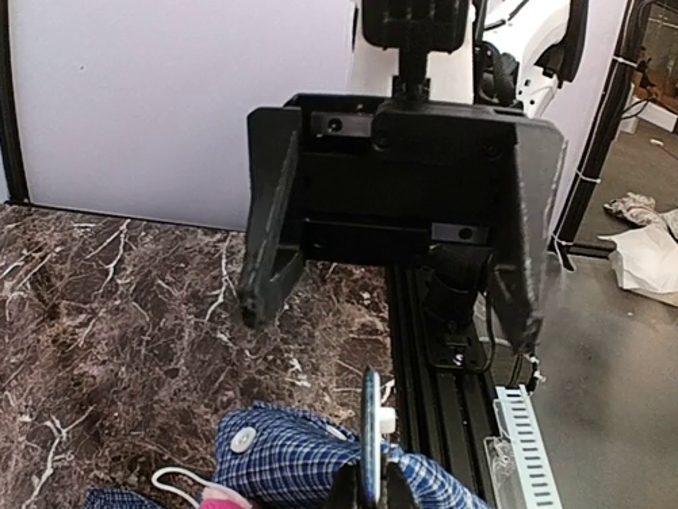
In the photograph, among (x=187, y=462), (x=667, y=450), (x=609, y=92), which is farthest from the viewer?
(x=609, y=92)

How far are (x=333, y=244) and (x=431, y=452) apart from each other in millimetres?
319

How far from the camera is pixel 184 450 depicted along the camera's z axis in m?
0.39

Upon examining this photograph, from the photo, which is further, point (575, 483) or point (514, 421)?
point (514, 421)

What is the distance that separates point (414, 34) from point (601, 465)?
0.48 metres

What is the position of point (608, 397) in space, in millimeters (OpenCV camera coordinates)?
(336, 181, 496)

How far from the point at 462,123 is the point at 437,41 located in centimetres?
3.0

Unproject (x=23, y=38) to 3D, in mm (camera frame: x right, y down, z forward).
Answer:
(-532, -357, 596)

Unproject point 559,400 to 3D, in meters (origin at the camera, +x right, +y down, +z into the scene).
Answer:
(0.260, 0.174, 0.490)

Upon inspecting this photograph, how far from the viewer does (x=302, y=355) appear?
1.695ft

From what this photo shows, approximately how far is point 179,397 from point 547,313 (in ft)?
1.65

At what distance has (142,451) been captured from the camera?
380 mm

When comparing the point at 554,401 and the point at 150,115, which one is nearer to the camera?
the point at 554,401

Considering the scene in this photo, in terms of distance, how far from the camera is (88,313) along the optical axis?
0.51 metres

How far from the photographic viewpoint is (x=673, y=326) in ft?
2.04

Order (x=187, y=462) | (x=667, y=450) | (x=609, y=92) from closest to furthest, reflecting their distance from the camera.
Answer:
(x=187, y=462), (x=667, y=450), (x=609, y=92)

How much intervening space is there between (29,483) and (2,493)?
1.16 inches

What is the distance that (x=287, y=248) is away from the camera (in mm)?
170

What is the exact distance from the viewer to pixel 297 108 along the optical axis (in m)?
0.16

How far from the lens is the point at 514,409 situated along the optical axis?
474mm

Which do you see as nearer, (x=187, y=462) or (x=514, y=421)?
(x=187, y=462)

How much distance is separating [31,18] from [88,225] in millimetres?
366

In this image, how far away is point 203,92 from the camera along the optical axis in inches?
25.69
